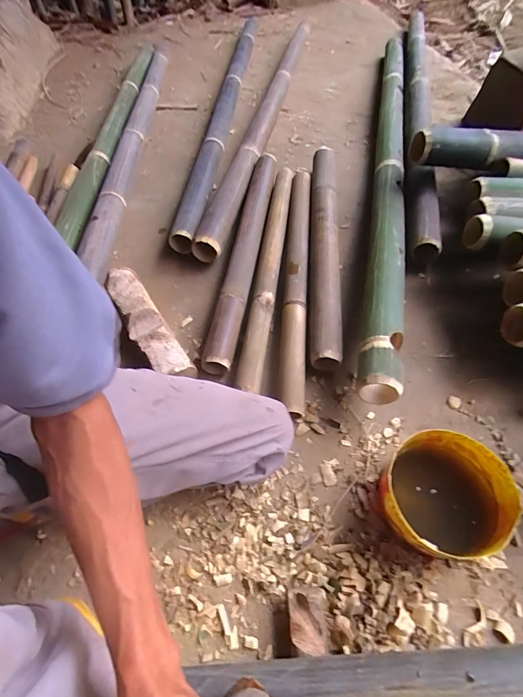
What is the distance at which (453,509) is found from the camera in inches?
18.75

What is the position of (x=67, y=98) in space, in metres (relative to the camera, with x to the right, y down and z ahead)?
(-0.815, -1.048, 1.495)

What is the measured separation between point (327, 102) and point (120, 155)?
807mm

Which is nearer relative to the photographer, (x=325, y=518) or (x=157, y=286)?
(x=325, y=518)

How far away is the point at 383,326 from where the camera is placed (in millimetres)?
565

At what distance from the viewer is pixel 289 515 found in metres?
0.53

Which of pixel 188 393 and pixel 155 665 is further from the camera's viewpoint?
pixel 188 393

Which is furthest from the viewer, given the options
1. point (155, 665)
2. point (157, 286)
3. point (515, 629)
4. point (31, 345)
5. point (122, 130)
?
point (122, 130)

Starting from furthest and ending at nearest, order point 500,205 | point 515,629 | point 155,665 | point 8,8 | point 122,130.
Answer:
point 8,8 → point 122,130 → point 500,205 → point 515,629 → point 155,665

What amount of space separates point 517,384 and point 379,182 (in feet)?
1.64

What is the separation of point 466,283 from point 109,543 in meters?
0.73

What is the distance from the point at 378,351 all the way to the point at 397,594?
1.054ft

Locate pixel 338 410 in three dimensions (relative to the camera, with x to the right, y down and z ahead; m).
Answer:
(0.133, 0.106, 0.611)

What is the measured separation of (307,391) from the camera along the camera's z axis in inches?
24.94

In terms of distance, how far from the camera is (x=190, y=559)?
51.6 cm

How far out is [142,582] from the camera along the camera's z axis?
0.28 metres

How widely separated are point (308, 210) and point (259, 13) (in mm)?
2008

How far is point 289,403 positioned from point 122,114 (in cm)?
126.7

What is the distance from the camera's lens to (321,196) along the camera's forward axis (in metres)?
0.85

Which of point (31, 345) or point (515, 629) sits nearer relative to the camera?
point (31, 345)

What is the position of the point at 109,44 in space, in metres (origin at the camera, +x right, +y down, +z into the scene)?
(-0.813, -1.625, 1.906)

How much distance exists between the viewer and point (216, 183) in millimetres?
1032

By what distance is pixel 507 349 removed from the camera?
0.62 metres
